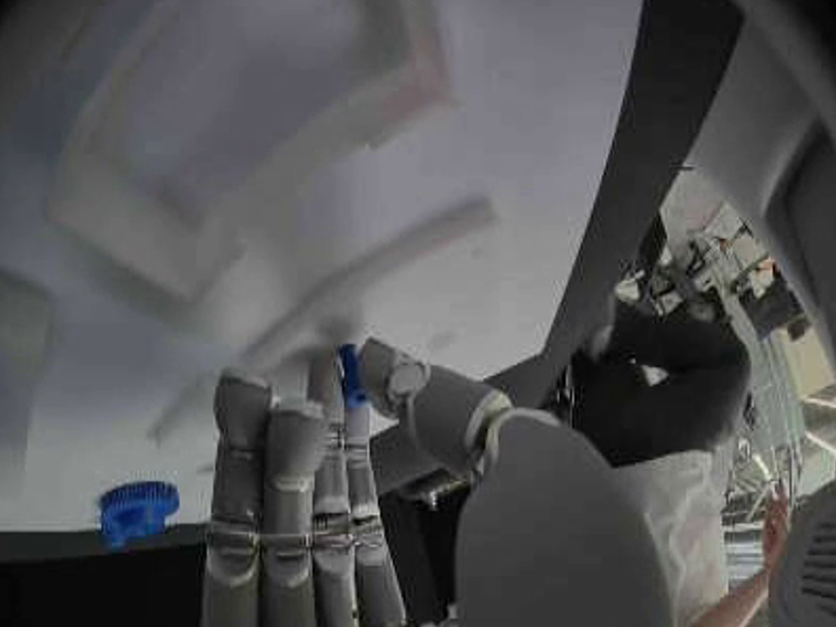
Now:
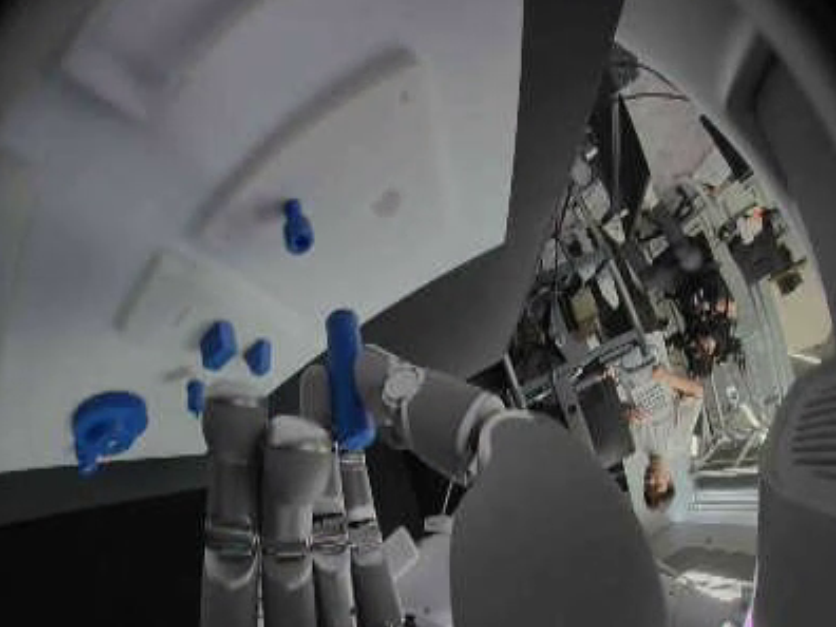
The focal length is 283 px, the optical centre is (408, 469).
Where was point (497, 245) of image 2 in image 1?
[534, 355]
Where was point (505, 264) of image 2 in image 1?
[538, 370]
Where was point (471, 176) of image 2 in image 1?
[522, 306]
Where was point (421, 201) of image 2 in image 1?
[472, 332]
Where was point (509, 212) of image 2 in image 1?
[550, 328]
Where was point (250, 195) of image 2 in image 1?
[303, 337]
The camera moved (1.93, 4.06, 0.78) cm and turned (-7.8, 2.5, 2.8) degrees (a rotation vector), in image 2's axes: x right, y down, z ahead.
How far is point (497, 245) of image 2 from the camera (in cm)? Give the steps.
Same point in image 1: (534, 355)
Lens distortion: too large to triangulate
Estimated depth ≈ 21.4 cm
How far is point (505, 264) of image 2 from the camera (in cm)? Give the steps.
Same point in image 1: (538, 370)
Lens distortion: too large to triangulate
Estimated depth ≈ 24.9 cm
